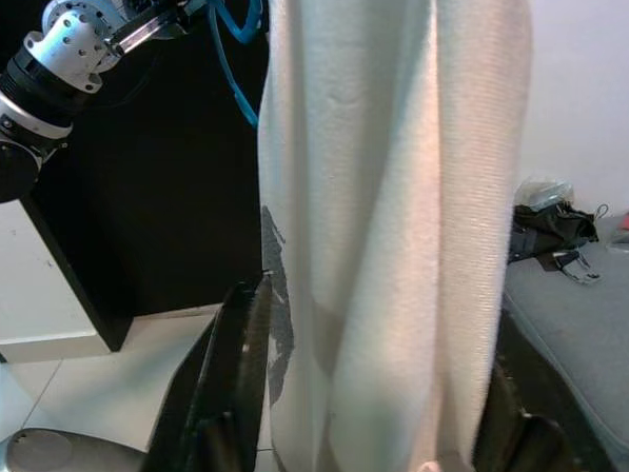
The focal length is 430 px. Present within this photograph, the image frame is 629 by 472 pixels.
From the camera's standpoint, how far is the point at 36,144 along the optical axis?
37.1 cm

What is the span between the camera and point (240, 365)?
0.240 feet

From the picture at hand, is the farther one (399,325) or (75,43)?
(75,43)

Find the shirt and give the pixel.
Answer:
(393, 193)

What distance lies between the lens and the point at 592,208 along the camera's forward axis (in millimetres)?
1009

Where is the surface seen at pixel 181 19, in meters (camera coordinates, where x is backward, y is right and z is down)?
(-0.298, -0.094, -0.153)

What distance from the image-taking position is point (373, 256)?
69mm

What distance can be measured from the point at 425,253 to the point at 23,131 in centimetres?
40.3

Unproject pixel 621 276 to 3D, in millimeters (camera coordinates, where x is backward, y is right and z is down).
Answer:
(-868, 631, 84)

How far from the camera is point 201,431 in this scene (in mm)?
66

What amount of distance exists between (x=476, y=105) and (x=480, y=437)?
0.056m

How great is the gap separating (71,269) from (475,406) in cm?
112.6

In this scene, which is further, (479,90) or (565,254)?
(565,254)

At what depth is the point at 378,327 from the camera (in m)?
0.070

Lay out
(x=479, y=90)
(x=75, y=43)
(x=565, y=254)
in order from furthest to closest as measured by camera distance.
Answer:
1. (x=565, y=254)
2. (x=75, y=43)
3. (x=479, y=90)

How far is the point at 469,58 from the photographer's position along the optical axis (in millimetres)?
63

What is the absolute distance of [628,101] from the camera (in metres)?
0.894

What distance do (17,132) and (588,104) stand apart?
3.331 feet
